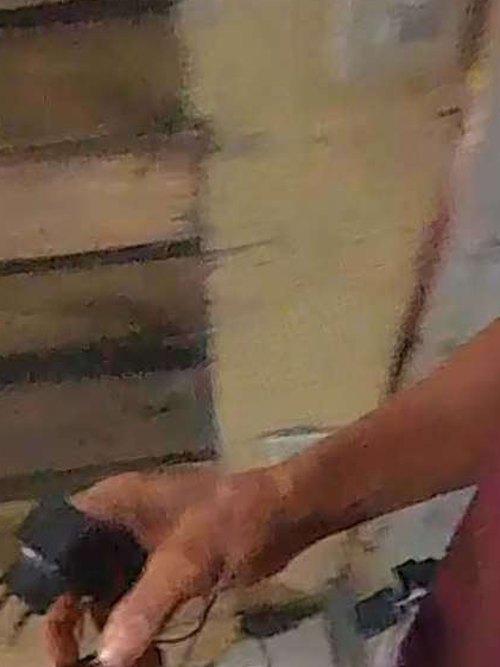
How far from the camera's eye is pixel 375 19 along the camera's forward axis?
43.2 cm

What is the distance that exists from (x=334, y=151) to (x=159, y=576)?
279mm

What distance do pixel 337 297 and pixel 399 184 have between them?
0.430ft

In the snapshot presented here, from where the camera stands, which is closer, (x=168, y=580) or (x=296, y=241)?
(x=168, y=580)

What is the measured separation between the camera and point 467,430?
0.42 meters

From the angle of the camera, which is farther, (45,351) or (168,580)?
(45,351)

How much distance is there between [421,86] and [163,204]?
25.68 inches

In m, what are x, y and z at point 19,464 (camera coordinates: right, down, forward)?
(-0.349, 0.199, 1.263)

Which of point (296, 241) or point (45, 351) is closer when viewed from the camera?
point (296, 241)

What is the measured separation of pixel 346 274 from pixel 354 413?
0.23 metres

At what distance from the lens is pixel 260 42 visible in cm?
43.4

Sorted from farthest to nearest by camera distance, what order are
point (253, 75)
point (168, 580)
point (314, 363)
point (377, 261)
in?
point (314, 363) > point (377, 261) > point (253, 75) > point (168, 580)

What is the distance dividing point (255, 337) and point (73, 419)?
0.63 metres

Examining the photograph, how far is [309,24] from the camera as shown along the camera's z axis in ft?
1.41

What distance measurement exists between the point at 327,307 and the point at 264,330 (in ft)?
0.19

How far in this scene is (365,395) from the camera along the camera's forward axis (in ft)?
2.61

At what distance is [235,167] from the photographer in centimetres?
52.2

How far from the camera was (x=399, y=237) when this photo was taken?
1.975 feet

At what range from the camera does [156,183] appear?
3.609 ft

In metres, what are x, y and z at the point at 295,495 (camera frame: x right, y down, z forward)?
(0.022, 0.080, 0.409)

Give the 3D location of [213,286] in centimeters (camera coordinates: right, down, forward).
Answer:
(-2.7, -3.4, 62.9)

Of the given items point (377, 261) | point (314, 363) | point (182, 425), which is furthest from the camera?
point (182, 425)

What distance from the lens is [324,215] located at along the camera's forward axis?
57.6 cm
